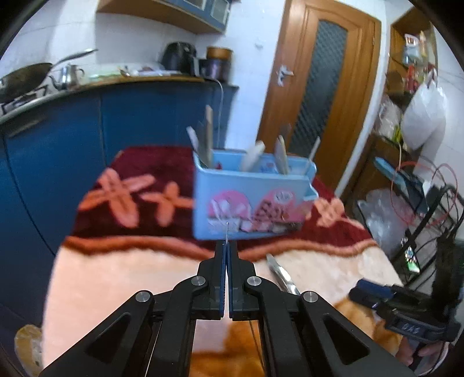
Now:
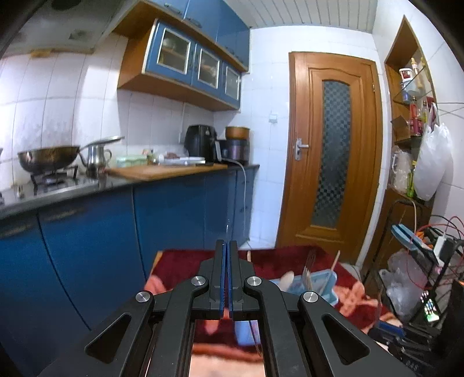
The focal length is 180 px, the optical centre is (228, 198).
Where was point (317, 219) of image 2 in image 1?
[294, 148]
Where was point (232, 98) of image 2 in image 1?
[218, 21]
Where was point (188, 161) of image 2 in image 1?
[163, 73]
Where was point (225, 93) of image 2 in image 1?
[211, 16]
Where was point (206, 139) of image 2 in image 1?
[185, 56]
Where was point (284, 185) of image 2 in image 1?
[263, 109]
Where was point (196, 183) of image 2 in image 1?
[169, 92]
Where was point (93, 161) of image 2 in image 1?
[65, 81]
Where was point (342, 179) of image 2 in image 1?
[325, 113]
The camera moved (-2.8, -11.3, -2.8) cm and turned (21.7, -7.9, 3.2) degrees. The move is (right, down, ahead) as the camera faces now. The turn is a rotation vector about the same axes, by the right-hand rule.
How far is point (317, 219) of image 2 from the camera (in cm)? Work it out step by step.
Match in image 1: (294, 148)
Lens distortion: too large to triangulate
Depth by eye ≈ 144.3 cm
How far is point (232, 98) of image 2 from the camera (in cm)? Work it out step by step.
Match in image 1: (218, 21)
Lens distortion: too large to triangulate
Depth by eye ≈ 144.3 cm
